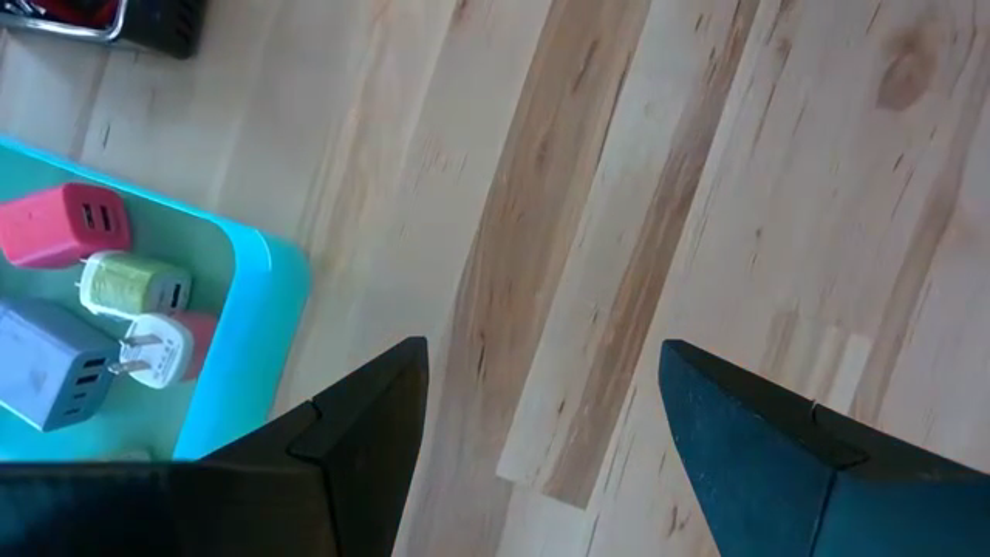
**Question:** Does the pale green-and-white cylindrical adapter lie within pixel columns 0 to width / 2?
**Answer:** Yes.

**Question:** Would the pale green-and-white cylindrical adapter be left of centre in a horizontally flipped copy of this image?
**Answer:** No.

